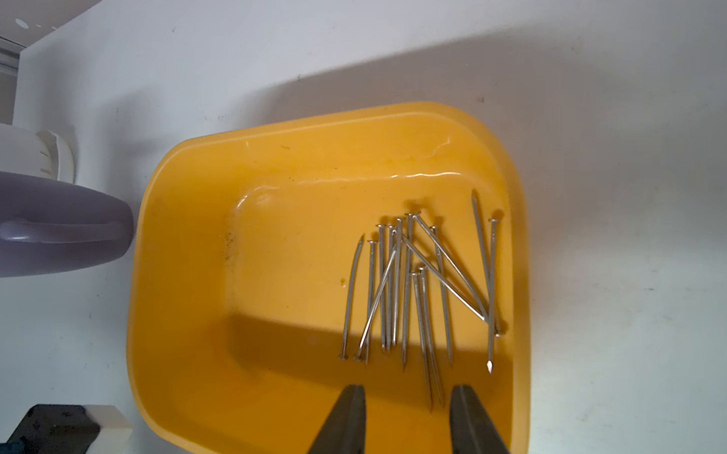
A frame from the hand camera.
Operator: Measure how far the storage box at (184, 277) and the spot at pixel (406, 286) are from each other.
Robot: Approx. 0.161 metres.
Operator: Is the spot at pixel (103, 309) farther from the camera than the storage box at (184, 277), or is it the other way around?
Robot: The spot at pixel (103, 309).
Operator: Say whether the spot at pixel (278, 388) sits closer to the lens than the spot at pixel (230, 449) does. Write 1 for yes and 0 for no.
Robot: 0
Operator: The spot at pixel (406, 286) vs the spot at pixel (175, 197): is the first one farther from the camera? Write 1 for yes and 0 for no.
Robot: 0
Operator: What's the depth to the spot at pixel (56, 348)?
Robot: Approx. 0.431 metres.
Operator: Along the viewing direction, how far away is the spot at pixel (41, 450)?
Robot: Approx. 0.213 metres.
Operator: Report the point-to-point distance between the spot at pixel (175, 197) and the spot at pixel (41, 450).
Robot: Approx. 0.144 metres.
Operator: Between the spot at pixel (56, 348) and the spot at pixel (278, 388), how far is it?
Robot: Approx. 0.340 metres.
